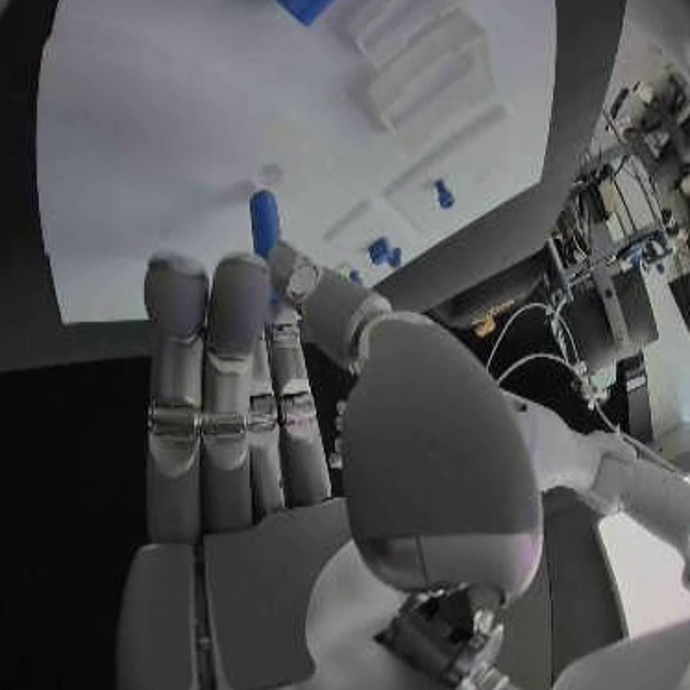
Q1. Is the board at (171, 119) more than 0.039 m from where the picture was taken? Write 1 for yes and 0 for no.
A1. 1

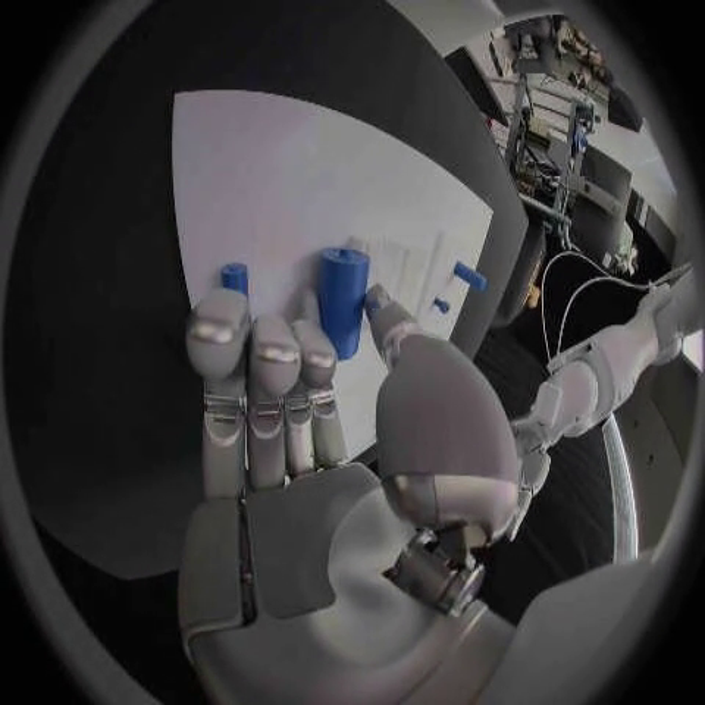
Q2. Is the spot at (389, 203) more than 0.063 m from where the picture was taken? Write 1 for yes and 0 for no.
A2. 1

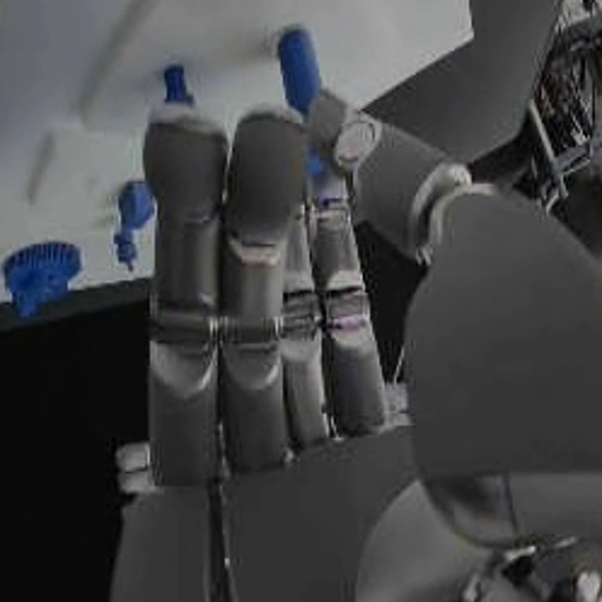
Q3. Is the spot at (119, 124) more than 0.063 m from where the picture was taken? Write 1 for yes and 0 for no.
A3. 1

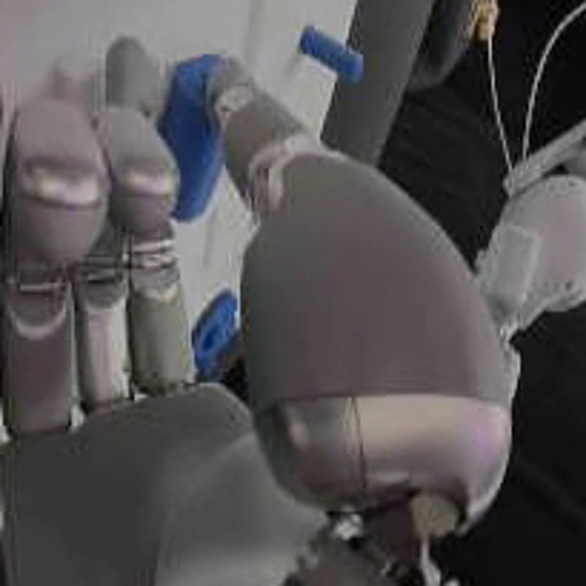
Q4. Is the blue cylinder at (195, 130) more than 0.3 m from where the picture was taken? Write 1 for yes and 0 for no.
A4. 0

